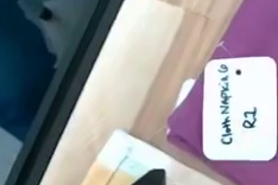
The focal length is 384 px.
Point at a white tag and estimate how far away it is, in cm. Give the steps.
Location: (240, 108)
Edge pixels: (240, 58), (240, 160)
Span in pixels = 160 - 58 = 102 px
Actual span: about 5.0 cm
Depth = focal length * actual span / span in pixels = 384 * 5.0 / 102 = 18.8 cm
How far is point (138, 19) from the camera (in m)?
0.206
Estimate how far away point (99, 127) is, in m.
0.204
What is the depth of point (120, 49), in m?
0.206
